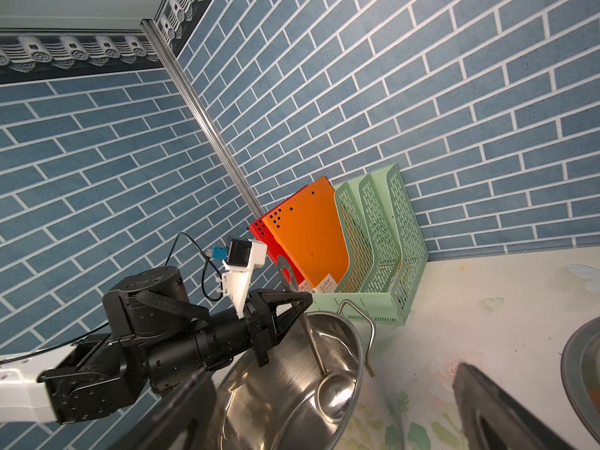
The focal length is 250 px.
Query: depth of the spot at column 504, row 382
Report lengths in cm. Digits only.
Result: 35.1
Query: The spot at column 564, row 233 is further than the spot at column 547, row 51 by how much? Report lengths in cm. Digits only.
Result: 8.7
Query: Camera-to-spot at column 134, row 246 range? Report lengths in cm. Digits only.
Result: 77.5
Query: Distance from camera: which is greater, the spot at column 219, row 315 or the spot at column 362, row 189?
Result: spot at column 362, row 189
Query: Estimate the camera's range to the spot at column 462, row 237. Report lengths in cm. Digits only.
Result: 63.3
Query: how far apart the spot at column 219, row 315 and the spot at column 462, row 237
Report lengths in cm. Digits only.
Result: 62.0
